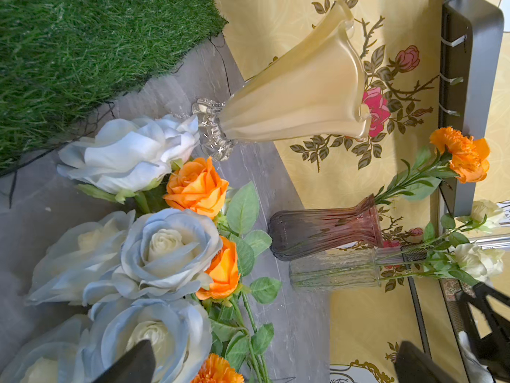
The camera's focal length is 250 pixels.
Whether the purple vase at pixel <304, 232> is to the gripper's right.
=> yes
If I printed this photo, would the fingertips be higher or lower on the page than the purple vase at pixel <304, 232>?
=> lower
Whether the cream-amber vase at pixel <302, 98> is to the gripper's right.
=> yes
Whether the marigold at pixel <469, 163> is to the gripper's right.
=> yes
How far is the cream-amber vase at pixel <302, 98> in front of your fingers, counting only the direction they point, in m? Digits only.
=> 0.253
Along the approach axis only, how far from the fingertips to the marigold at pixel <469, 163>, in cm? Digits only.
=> 26.1
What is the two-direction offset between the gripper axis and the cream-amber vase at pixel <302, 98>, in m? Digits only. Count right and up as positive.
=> 0.037, 0.071
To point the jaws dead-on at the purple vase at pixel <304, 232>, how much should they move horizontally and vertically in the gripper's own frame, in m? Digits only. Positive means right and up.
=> 0.069, -0.167
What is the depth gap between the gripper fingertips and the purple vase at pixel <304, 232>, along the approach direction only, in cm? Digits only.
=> 36.6
